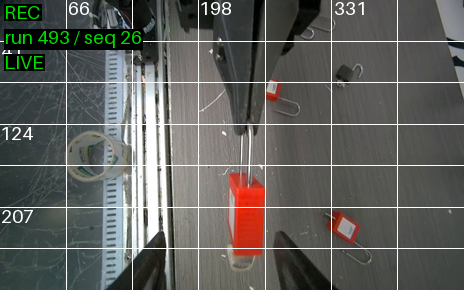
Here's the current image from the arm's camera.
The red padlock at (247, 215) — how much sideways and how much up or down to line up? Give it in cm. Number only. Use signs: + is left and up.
(-1.8, 0.1)
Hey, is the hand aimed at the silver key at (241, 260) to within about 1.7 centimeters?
No
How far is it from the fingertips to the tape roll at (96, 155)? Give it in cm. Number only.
36.0
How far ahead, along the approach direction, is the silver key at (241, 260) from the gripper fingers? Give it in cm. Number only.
0.6
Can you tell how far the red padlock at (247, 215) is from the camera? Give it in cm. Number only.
10.8
